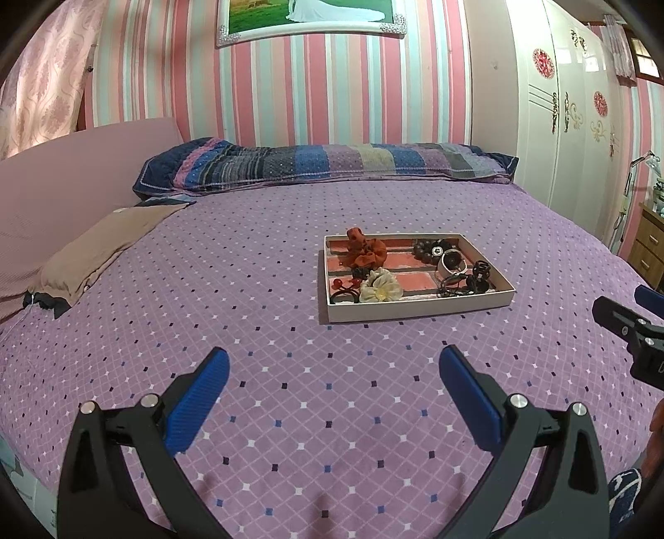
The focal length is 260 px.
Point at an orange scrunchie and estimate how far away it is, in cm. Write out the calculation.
Pixel: (365, 253)
Edge pixels: (347, 246), (387, 252)
Apparent span = √((387 − 347)² + (252 − 246)²) = 40 px
True span ≈ 7.9 cm
Distance from the camera = focal length × true span / apparent span = 260 × 7.9 / 40 = 51.4 cm
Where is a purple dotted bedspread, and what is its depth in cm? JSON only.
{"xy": [335, 431], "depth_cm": 23.0}
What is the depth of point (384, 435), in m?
0.222
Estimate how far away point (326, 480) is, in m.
0.186
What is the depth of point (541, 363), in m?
0.261
